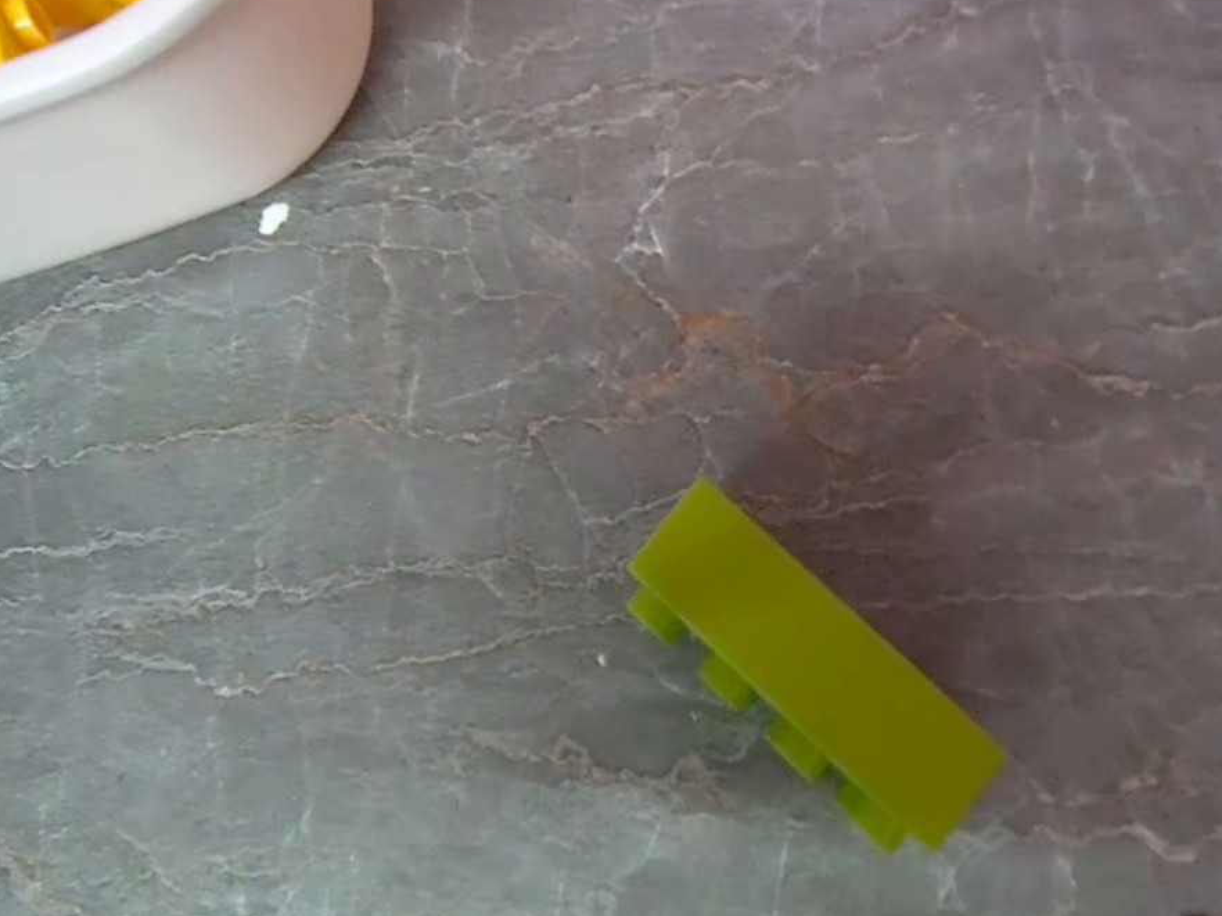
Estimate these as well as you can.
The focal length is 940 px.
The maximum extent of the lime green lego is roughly 63 millimeters.
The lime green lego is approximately 19 millimeters in width.
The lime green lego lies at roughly 147 millimeters from the camera.
